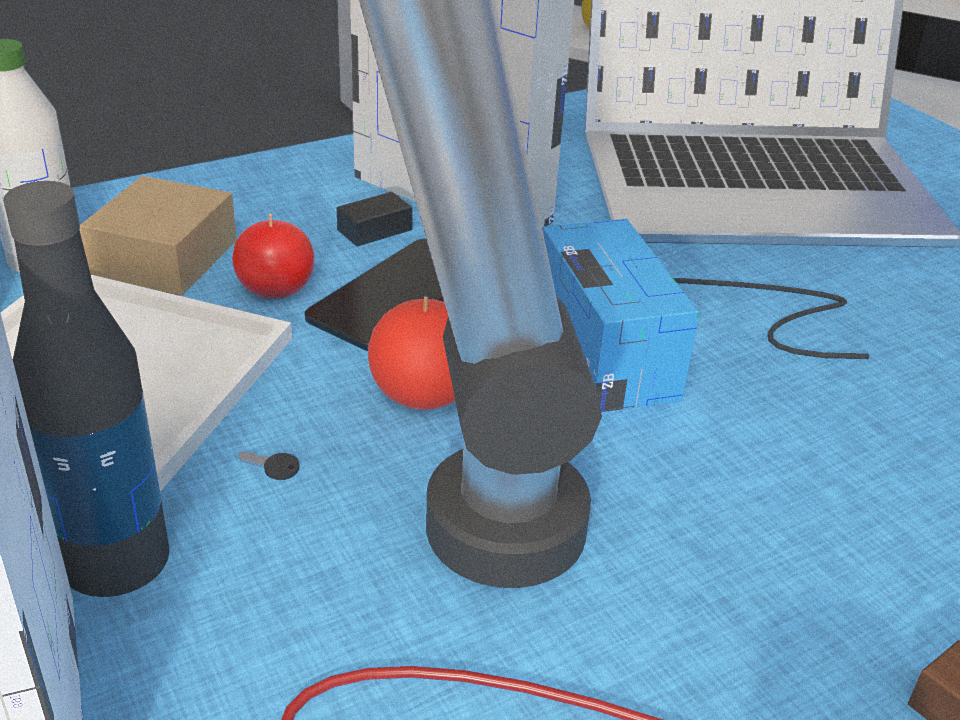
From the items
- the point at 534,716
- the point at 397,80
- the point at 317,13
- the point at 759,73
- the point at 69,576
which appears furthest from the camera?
the point at 317,13

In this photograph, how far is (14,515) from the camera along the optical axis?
0.419 meters

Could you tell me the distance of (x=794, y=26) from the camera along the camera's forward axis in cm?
109.1

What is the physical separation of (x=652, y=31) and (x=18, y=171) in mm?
606

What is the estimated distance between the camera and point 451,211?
50.0 cm

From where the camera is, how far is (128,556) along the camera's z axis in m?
0.596

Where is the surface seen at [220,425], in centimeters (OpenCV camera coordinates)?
(-17.2, 4.3, 73.0)

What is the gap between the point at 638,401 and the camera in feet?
2.500

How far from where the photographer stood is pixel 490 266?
51.7 cm

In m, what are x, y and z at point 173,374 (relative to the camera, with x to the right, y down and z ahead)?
(-0.213, 0.010, 0.768)

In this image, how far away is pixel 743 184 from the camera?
1024 mm

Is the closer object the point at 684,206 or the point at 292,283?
the point at 292,283

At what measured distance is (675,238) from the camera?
3.118 feet

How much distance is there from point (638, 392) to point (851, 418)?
151 millimetres

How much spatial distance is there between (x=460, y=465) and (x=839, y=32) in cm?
69.2

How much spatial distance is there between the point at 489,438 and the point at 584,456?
0.171 metres

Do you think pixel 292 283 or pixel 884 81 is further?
pixel 884 81
